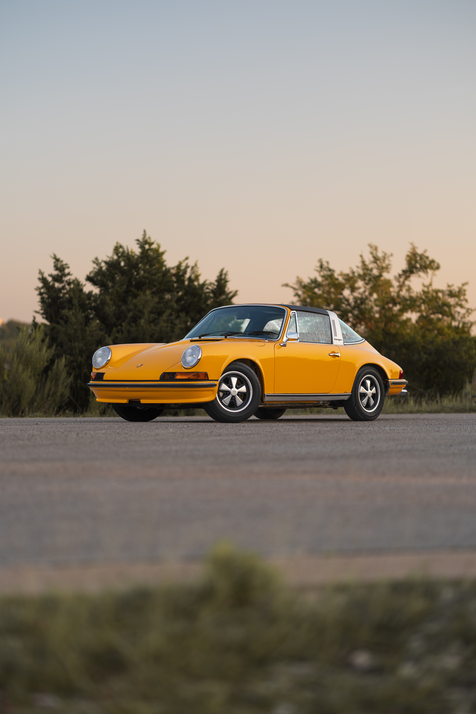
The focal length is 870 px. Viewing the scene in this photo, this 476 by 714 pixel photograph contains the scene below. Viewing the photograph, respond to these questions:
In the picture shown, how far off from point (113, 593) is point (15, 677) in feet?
1.74

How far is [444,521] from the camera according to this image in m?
4.06

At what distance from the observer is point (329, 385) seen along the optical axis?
12.0 meters

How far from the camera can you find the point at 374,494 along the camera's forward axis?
481 cm

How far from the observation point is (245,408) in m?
10.8

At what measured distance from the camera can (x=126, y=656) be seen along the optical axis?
2.32m

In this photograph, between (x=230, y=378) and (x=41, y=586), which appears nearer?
(x=41, y=586)

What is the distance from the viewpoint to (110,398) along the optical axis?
11.1 meters

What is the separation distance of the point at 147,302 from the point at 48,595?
22214 millimetres

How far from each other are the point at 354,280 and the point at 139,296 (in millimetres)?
32879

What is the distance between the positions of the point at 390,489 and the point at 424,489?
200mm

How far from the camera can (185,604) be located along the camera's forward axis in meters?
2.67

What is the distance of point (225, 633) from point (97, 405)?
47.6 feet

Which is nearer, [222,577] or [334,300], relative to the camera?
[222,577]

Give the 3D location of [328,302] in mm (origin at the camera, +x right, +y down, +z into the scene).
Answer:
(6002, -3620, 57250)

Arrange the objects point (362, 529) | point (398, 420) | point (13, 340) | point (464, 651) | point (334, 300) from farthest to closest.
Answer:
point (334, 300)
point (13, 340)
point (398, 420)
point (362, 529)
point (464, 651)

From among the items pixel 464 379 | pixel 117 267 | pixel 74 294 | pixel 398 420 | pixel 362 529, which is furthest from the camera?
pixel 464 379

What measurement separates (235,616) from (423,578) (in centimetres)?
73

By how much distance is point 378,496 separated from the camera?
15.6 feet

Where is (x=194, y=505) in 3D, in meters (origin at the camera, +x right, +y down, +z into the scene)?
(-0.22, 0.75, 4.40)

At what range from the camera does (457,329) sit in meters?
56.5

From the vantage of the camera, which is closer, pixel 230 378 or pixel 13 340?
pixel 230 378

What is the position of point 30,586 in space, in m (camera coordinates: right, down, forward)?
(-0.69, 0.76, 2.88)
